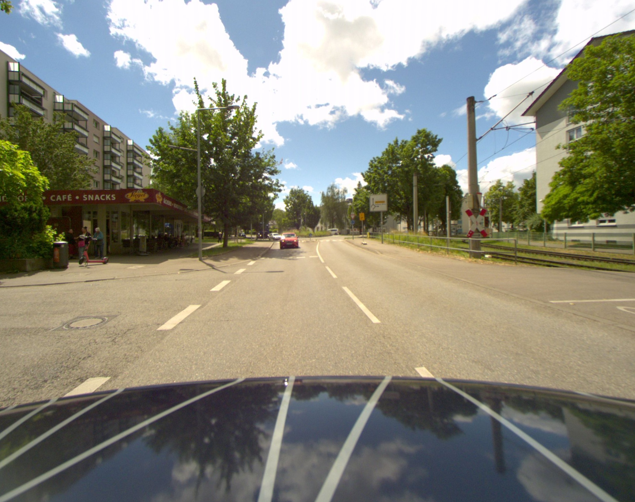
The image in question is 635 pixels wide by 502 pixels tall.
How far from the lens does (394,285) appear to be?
28.0 ft

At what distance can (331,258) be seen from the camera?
16.3 metres

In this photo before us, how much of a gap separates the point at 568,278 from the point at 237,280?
10.2 meters

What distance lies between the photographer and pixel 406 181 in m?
42.8

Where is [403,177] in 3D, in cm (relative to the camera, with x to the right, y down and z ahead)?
(1052, -921, 3616)

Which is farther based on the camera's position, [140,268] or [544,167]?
[544,167]

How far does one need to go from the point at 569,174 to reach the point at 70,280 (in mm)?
29847

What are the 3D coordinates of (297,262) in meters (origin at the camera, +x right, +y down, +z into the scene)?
(-1.14, 0.59, 14.78)

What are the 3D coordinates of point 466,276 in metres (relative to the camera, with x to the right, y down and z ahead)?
(4.72, 0.80, 9.73)

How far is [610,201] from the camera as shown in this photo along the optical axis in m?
19.3

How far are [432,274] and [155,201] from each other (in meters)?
13.8

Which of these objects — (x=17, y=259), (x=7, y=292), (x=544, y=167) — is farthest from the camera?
(x=544, y=167)

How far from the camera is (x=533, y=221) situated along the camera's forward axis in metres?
34.7

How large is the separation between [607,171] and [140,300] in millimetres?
23994

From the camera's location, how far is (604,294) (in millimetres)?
7117

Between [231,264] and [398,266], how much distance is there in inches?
315

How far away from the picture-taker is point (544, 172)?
106ft

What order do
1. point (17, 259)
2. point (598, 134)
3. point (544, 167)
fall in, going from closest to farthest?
point (17, 259), point (598, 134), point (544, 167)

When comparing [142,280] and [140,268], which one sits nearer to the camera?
[142,280]

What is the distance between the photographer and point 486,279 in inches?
356

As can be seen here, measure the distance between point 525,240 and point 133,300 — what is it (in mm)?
29844

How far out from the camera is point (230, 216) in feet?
77.9
